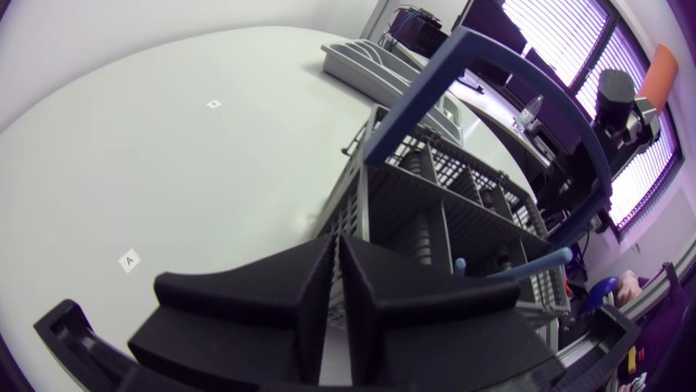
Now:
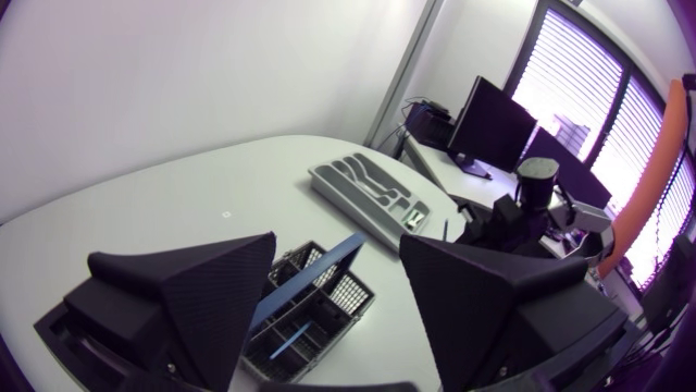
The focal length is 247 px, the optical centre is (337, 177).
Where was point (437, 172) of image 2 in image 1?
hidden
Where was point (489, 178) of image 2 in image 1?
[481, 91]
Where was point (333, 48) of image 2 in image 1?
out of view
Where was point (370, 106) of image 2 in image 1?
[355, 7]
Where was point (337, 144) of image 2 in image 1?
[332, 36]
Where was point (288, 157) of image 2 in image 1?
[282, 42]
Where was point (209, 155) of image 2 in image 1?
[175, 43]
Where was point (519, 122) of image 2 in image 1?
[511, 39]
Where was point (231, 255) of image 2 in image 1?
on the gripper
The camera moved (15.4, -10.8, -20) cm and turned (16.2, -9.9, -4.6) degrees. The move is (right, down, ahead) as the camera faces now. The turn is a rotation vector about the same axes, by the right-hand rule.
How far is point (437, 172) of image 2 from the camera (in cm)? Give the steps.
In image 1: hidden, so can't triangulate
Depth by eye ≈ 120.9 cm
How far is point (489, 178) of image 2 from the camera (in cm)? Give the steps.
In image 1: (481, 91)
Lens distortion: too large to triangulate
Depth by eye ≈ 145.3 cm
